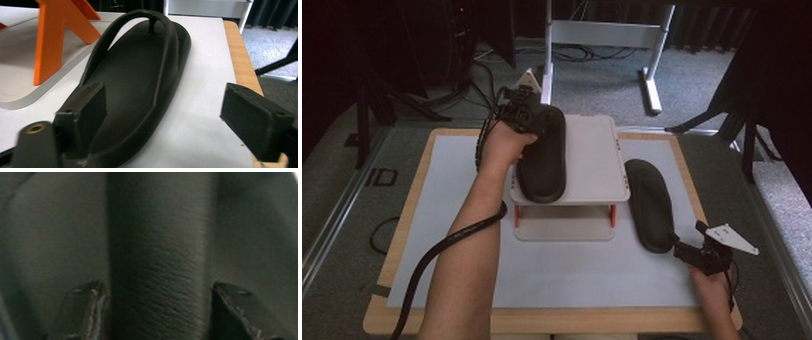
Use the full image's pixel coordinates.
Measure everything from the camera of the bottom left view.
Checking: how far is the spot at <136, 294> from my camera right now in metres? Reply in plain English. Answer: The depth is 0.086 metres.
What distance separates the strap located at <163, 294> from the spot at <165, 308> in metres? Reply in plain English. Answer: approx 0.003 metres
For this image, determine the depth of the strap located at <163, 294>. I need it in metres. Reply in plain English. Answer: It's about 0.085 metres away.
